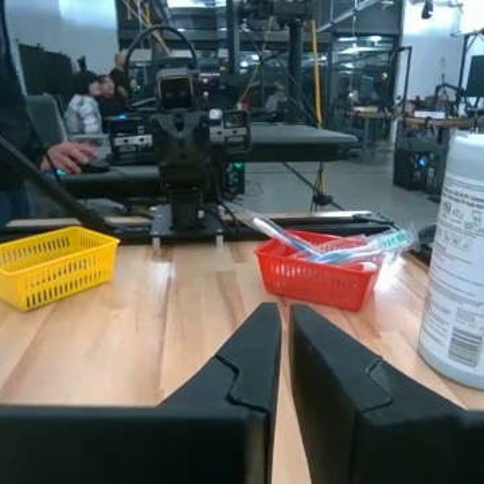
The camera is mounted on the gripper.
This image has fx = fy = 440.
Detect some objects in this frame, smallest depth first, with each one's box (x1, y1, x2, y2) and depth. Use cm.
red plastic basket: [255, 231, 379, 311], 51.0 cm
plastic-wrapped toothbrush: [308, 230, 415, 265], 53.6 cm
plastic-wrapped toothbrush: [250, 216, 320, 257], 60.0 cm
computer monitor: [359, 74, 375, 101], 534.8 cm

